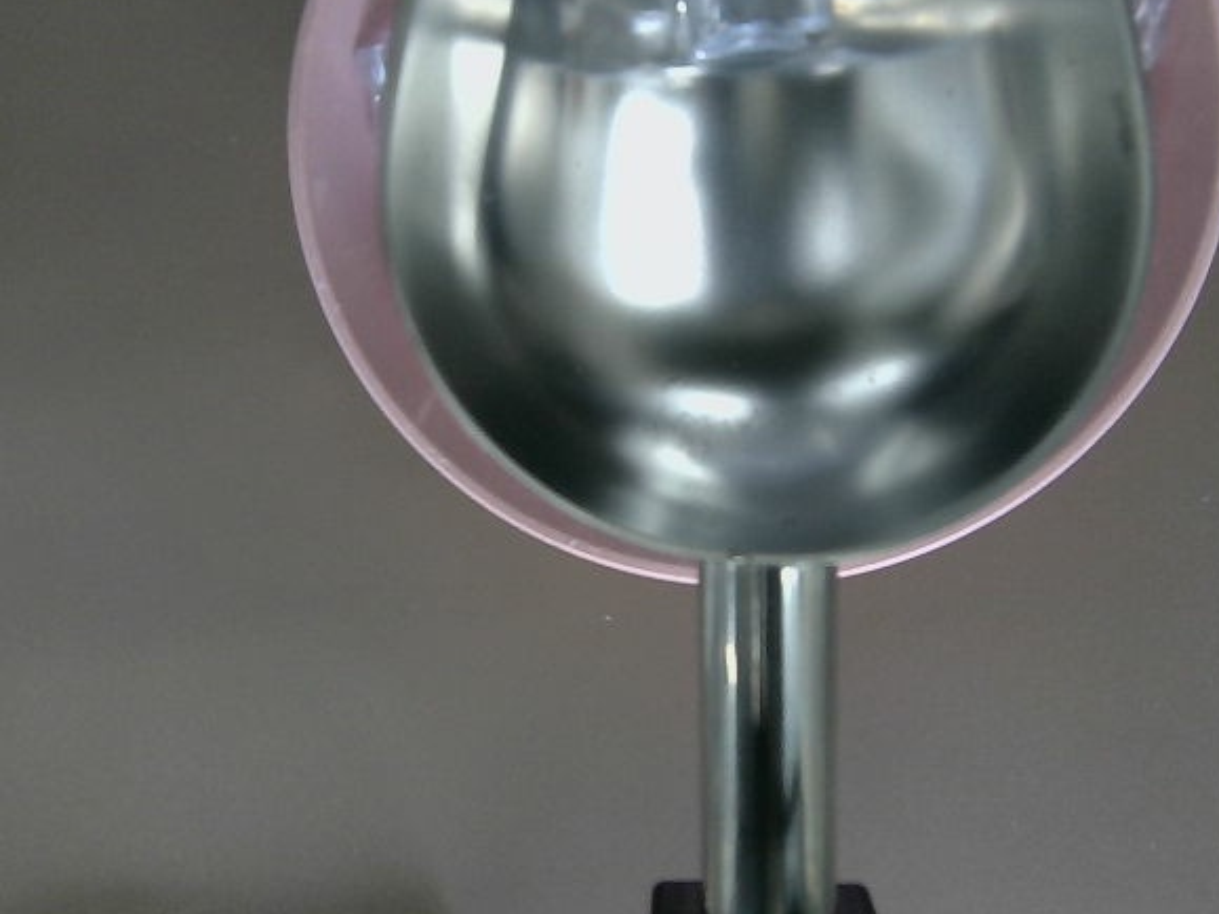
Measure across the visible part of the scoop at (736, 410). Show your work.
Physical span ≈ 8.0 cm
Opposite edges: (455, 410), (1083, 410)
Span in pixels = 1083 − 455 = 628 px
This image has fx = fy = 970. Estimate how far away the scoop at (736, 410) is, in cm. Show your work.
Depth = focal length × physical span ÷ span in pixels = 970 × 8.0 ÷ 628 = 12.4 cm
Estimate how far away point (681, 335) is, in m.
0.132
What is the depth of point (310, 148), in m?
0.212
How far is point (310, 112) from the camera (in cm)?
21.2
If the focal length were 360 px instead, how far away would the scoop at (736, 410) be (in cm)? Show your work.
Depth = focal length × physical span ÷ span in pixels = 360 × 8.0 ÷ 628 = 4.6 cm
